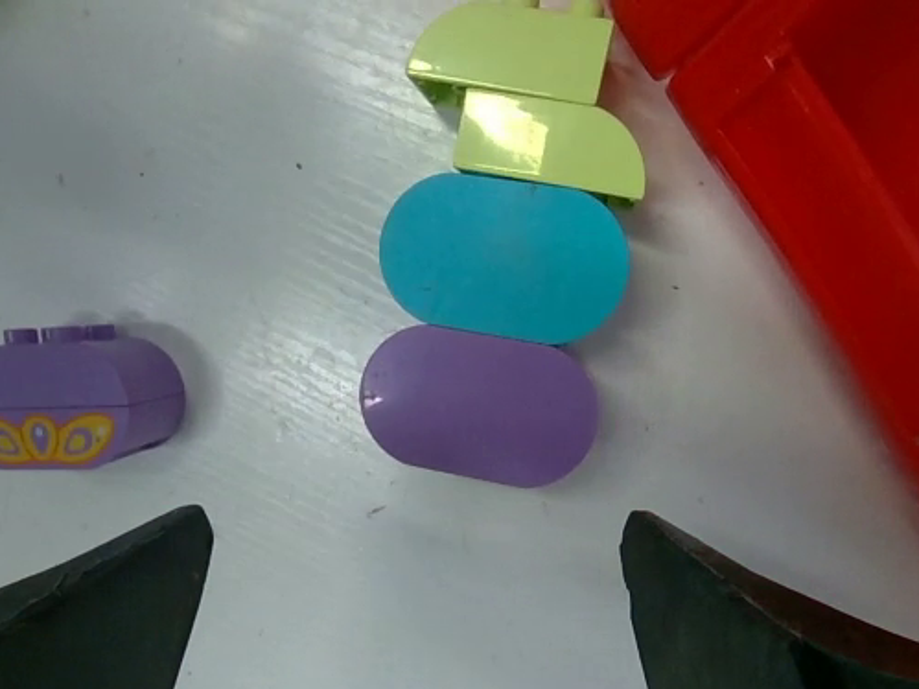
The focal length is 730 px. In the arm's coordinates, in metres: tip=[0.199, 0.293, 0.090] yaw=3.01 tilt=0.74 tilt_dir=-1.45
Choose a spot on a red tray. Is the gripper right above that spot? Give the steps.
Red tray: at (884, 120)
Going straight down, the gripper lands at: (458, 480)
Offset right in the picture ≈ 0.106 m
Offset up in the picture ≈ 0.094 m
Picture right, in the arm's axes = (cos(yaw), sin(yaw)) = (cos(3.01), sin(3.01)) = (-0.991, 0.131)
Picture up, in the arm's axes = (-sin(yaw), cos(yaw)) = (-0.131, -0.991)
Move = offset right × picture right + offset up × picture up = 0.106 × (-0.991, 0.131) + 0.094 × (-0.131, -0.991) = (-0.117, -0.079) m
Goal = tip + move = (0.199, 0.293) + (-0.117, -0.079) = (0.082, 0.214) m
Length of the move = √((-0.117)² + (-0.079)²) = 0.141 m
Lined up (within 0.02 m)? 0.141 ≥ 0.02, so no
